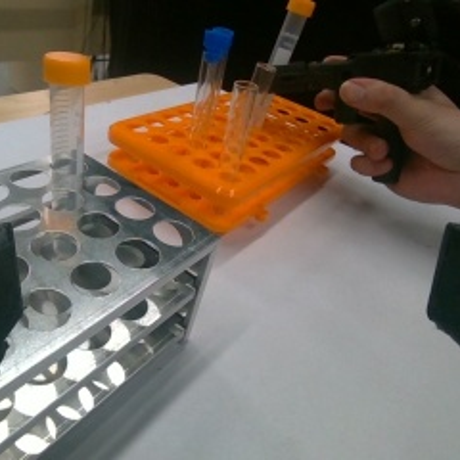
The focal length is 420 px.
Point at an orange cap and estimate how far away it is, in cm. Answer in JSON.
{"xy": [66, 66], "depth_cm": 18.0}
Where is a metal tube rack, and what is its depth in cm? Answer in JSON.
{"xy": [114, 265], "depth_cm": 16.3}
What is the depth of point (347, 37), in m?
1.040
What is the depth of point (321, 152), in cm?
40.1
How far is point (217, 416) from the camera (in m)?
0.201
